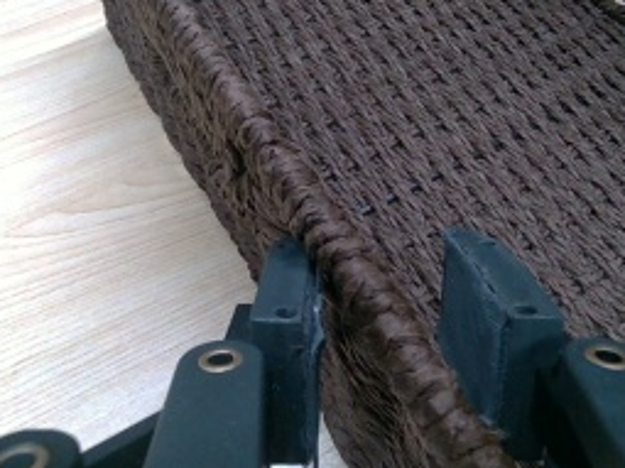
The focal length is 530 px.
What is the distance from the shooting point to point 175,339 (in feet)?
0.660

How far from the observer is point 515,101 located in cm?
26.7

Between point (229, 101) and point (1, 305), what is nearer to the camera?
point (229, 101)

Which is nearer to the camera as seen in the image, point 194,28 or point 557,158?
point 194,28

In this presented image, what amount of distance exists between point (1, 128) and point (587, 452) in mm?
283

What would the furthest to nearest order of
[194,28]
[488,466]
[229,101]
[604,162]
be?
[604,162] → [194,28] → [229,101] → [488,466]

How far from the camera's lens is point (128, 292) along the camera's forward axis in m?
0.212

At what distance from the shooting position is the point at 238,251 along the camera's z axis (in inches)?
8.69

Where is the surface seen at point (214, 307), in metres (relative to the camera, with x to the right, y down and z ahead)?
(-0.038, 0.029, 0.208)

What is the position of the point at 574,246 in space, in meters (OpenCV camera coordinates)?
(0.111, 0.005, 0.222)

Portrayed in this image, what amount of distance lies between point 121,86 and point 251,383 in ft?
0.816

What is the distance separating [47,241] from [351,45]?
17.8 centimetres

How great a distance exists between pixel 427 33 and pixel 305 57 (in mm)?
70

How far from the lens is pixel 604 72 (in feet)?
0.924

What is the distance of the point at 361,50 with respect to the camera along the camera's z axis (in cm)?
28.2

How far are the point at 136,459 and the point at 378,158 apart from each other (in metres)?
0.195

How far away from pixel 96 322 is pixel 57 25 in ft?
0.629

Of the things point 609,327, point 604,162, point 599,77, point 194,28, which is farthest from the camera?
point 599,77

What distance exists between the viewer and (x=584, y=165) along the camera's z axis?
248 mm

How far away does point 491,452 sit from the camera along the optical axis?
0.233ft

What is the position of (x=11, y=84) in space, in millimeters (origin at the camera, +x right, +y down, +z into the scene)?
(-156, -77, 280)

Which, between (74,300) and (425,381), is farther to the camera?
(74,300)

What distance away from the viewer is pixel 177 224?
230mm
